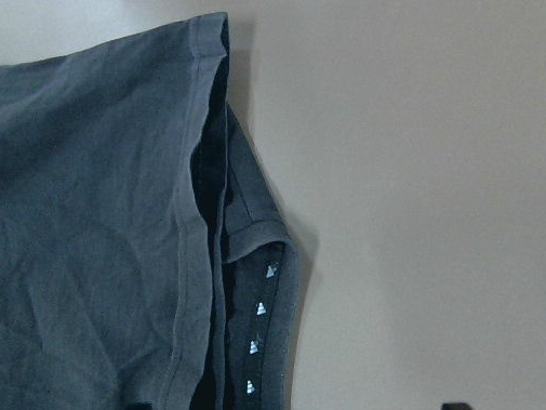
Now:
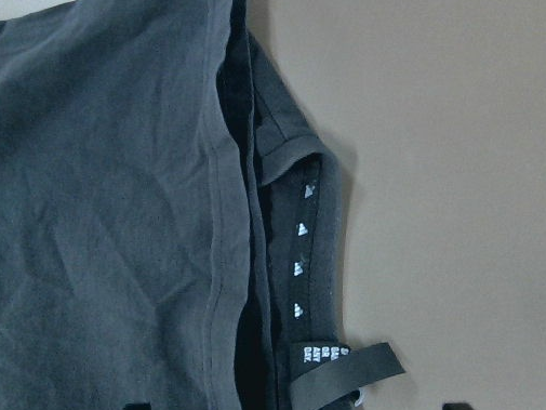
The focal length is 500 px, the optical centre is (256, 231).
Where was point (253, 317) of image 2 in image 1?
[207, 392]
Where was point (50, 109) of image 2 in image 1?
[32, 164]
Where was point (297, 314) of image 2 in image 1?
[249, 391]
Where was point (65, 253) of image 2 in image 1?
[37, 306]
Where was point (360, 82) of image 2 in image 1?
[330, 167]
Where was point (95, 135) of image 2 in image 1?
[74, 193]
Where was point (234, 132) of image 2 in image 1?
[205, 207]
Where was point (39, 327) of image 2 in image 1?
[7, 376]
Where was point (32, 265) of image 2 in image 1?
[5, 314]
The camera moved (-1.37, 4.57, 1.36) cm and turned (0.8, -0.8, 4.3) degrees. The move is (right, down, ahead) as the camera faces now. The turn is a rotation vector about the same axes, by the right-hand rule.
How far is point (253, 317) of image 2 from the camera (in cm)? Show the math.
In image 1: (207, 392)
Lens distortion: small
With the camera's turn undone = (207, 392) rotated by (-0.8, 0.8, -4.3) degrees = (226, 403)
Shift in y = 403 − 317 = 86 px
Pixels from centre = 403 − 231 = 172 px
Depth = (focal length × move down − pixels from centre × move ahead) ÷ shift = (500 × 4.57 − 172 × 1.36) ÷ 86 = (2285 − 233.92) ÷ 86 = 2051.08 ÷ 86 = 23.8 cm
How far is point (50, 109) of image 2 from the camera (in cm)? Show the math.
In image 1: (32, 164)
Lens distortion: small
With the camera's turn undone = (32, 164) rotated by (-0.8, 0.8, -4.3) degrees = (37, 188)
Shift in y = 188 − 109 = 79 px
Pixels from centre = 188 − 231 = -43 px
Depth = (focal length × move down − pixels from centre × move ahead) ÷ shift = (500 × 4.57 − (-43) × 1.36) ÷ 79 = (2285 − (-58.48)) ÷ 79 = 2343.48 ÷ 79 = 29.7 cm
